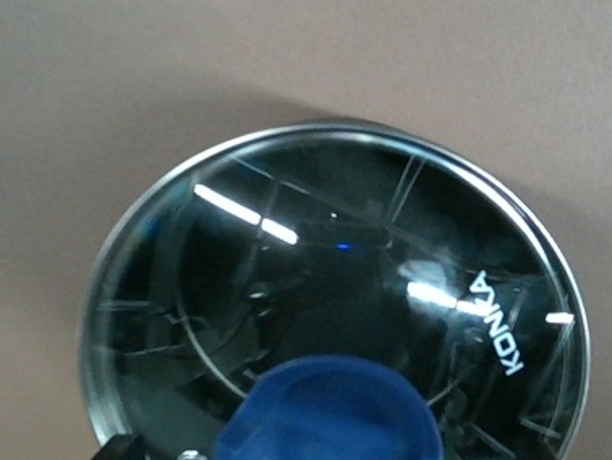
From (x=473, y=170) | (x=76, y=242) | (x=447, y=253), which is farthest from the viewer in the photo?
(x=76, y=242)

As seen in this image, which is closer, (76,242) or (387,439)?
(387,439)

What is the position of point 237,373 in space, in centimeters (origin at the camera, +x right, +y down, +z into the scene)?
(-2.5, 5.3, 23.5)

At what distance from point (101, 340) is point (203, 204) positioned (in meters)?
0.059

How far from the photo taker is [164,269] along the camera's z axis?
222 millimetres

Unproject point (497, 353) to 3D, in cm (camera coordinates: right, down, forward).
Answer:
(7.0, 4.5, 22.1)

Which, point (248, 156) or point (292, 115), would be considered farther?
point (292, 115)

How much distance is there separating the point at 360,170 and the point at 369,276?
0.132ft

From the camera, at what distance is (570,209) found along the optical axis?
272 mm

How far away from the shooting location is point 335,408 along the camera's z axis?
0.169 metres

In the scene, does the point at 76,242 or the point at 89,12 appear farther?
the point at 76,242

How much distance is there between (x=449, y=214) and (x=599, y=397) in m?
0.151

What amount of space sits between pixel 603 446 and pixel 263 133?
0.236 m

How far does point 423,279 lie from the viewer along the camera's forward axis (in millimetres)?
226

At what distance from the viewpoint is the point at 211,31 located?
0.882 ft

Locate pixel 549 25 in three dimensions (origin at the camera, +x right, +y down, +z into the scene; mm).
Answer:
(102, -86, 254)

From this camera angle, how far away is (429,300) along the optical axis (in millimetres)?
226

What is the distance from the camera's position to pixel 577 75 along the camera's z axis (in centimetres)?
25.8

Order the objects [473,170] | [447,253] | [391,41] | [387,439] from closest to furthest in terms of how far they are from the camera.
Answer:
1. [387,439]
2. [473,170]
3. [447,253]
4. [391,41]

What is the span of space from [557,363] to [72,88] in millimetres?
228

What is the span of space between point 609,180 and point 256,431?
0.193m

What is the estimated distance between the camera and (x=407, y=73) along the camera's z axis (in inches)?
10.43

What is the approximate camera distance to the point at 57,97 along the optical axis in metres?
0.283
